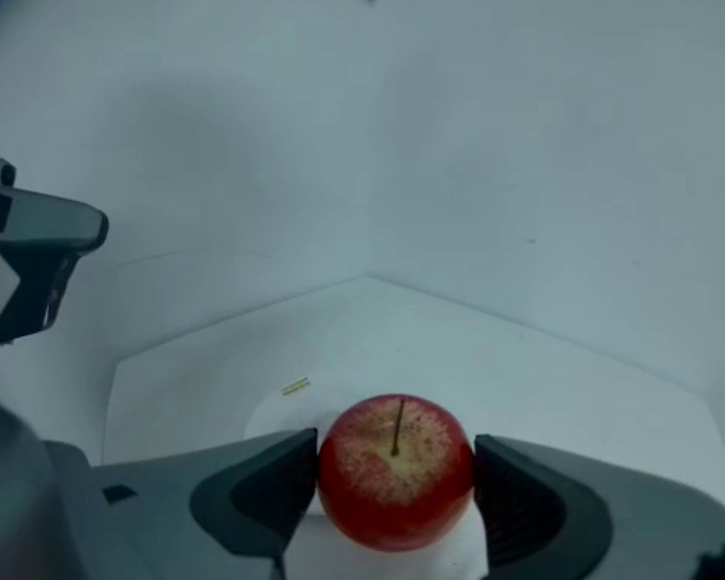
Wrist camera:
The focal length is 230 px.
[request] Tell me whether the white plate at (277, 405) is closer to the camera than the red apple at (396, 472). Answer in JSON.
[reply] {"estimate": false}
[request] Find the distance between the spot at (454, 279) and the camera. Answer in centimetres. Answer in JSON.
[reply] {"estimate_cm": 45.1}
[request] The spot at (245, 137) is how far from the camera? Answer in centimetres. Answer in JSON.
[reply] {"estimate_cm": 39.0}
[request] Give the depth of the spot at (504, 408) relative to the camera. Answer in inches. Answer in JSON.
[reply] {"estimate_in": 7.7}
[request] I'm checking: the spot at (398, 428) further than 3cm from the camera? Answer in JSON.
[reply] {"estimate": true}
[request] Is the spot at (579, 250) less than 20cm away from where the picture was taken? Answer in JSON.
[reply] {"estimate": false}
